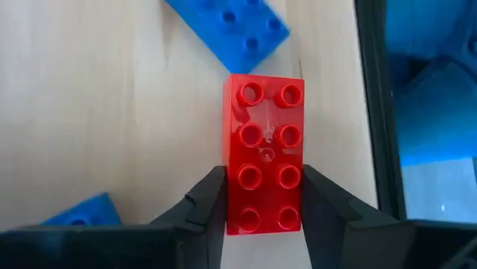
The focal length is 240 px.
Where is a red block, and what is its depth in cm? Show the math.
Position in the image: (262, 124)
Endpoints: (263, 76), (263, 232)
Apparent size = 232 - 76 = 156 px
Physical size ≈ 6.1 cm
Distance from the camera = focal length * physical size / apparent size = 240 * 6.1 / 156 = 9.4 cm
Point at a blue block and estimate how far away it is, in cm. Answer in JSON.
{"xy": [237, 25], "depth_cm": 10.9}
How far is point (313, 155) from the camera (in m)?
0.135
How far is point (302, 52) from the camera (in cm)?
13.8
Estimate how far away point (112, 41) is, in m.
0.112
